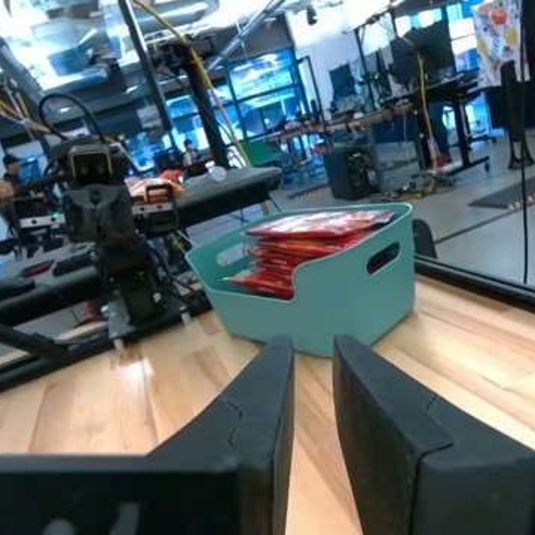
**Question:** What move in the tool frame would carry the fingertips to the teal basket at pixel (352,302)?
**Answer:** Right by 7.0 cm; down by 14.0 cm; forward by 33.9 cm

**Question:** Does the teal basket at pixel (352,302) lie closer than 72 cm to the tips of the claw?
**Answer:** Yes

